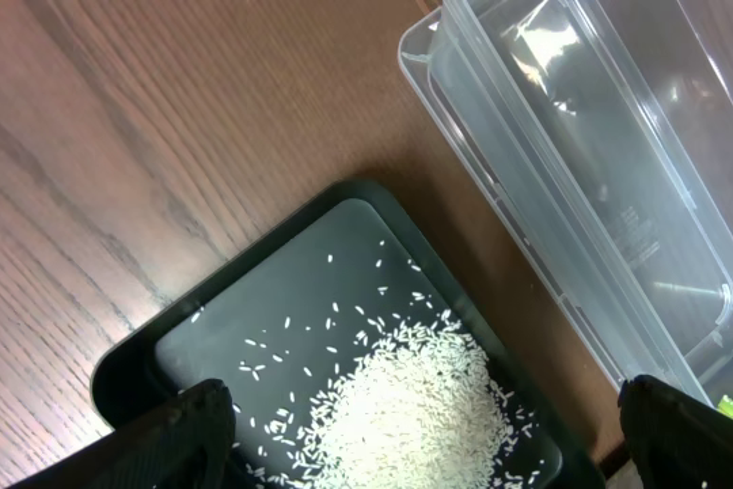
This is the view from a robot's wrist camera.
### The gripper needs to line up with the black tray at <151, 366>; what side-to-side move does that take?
left 16.1 cm

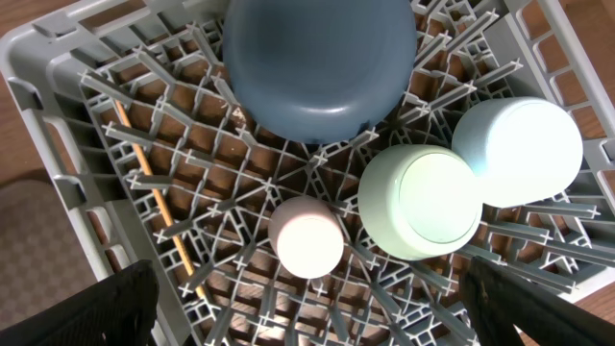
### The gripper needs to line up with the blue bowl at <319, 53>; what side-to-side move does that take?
right 1.2 cm

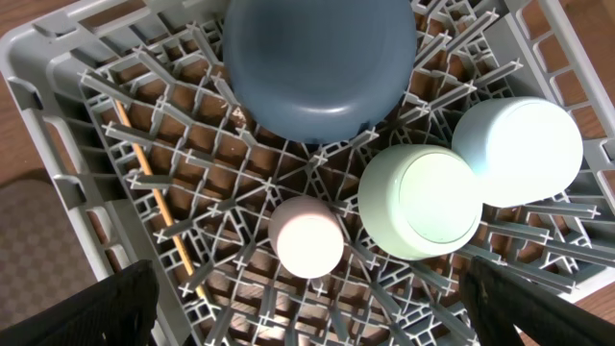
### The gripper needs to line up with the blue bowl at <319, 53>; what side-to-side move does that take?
right 1.2 cm

